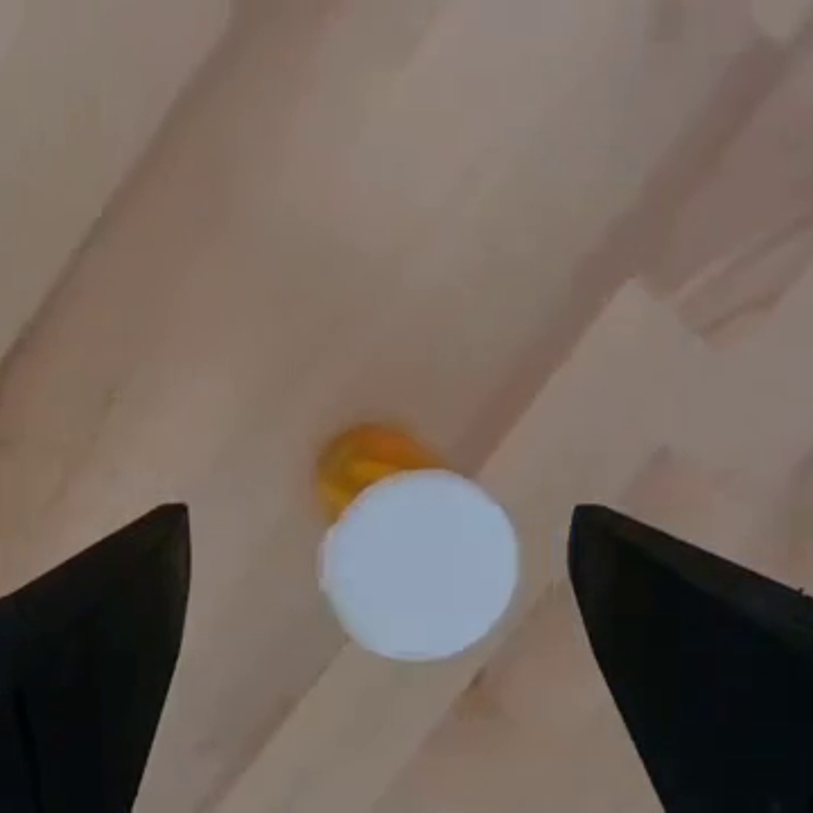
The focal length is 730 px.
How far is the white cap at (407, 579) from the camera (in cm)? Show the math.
Actual size ≈ 4.6 cm
Edges: (351, 636), (490, 497)
Apparent size = √((490 − 351)² + (636 − 497)²) = 197 px
Depth = focal length × actual size ÷ apparent size = 730 × 4.6 ÷ 197 = 17.0 cm
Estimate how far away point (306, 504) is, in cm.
23.2
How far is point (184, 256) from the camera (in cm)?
21.1
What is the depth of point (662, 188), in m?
0.22
